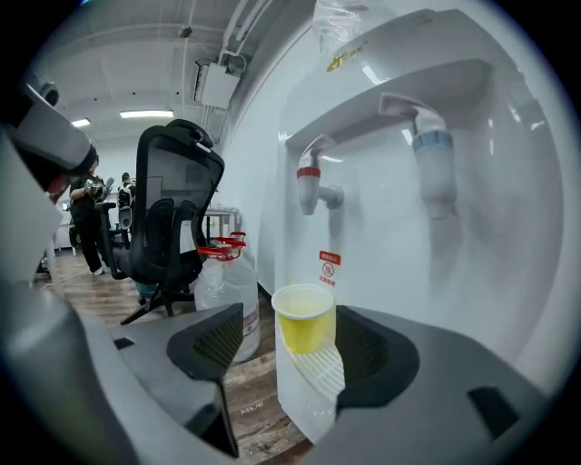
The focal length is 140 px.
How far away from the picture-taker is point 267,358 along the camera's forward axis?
509 mm

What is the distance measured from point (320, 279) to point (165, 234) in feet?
2.188

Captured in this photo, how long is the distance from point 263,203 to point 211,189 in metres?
0.361

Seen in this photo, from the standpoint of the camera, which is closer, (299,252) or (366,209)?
(366,209)

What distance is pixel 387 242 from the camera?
110 mm

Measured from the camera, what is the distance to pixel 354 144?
120mm

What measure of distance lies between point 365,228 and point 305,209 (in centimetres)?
6.4

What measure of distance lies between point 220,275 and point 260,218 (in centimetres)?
62.1

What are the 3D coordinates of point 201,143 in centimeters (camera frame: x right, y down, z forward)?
(-39.0, -40.6, 48.2)

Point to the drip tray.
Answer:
(322, 368)

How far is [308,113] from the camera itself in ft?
0.445

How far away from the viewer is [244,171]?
1268 mm

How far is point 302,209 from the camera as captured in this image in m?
0.135

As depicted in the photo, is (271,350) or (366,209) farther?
(271,350)

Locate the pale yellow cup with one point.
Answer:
(305, 320)

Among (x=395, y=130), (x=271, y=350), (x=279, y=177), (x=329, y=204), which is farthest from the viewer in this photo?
(x=271, y=350)

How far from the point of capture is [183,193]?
53.2 cm

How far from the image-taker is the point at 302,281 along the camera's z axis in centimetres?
20.7

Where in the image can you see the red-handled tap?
[310,187]

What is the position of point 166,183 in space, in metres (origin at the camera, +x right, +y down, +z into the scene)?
(-0.500, -0.210, 0.432)
